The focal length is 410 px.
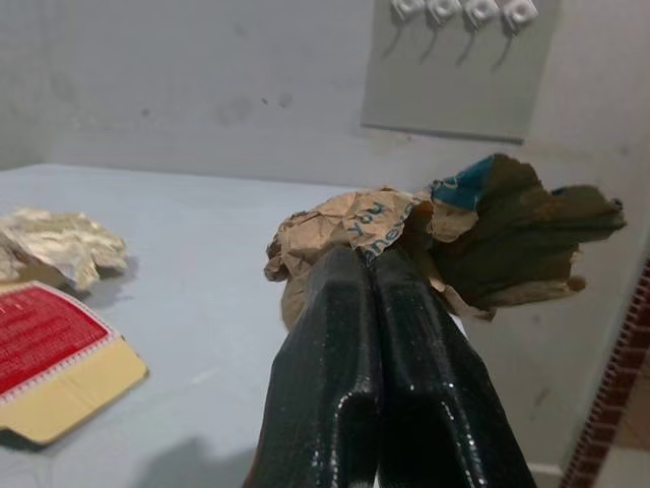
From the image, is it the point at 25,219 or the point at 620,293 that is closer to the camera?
the point at 25,219

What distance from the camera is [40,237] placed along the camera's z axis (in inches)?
14.03

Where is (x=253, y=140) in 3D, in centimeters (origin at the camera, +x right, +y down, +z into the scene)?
(-15.4, -20.4, 86.6)

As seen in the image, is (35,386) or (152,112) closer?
(35,386)

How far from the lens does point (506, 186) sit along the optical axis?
104mm

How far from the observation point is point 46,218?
0.406 metres

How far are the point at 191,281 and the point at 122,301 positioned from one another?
6.7 cm

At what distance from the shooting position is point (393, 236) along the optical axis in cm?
10.1

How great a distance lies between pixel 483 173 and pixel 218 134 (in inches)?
32.95

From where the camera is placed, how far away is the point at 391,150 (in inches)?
33.09

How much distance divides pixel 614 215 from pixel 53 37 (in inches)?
41.14

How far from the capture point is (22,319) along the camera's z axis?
0.263m

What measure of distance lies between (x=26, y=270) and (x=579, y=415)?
1.129m

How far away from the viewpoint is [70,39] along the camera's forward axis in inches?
32.78

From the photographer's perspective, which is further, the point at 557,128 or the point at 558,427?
the point at 558,427

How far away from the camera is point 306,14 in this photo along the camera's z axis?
79.8cm

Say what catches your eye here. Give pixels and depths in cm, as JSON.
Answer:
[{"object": "paper wad", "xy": [427, 232], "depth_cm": 11.2}]

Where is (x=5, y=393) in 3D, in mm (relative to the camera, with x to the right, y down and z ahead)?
(-173, 84, 220)
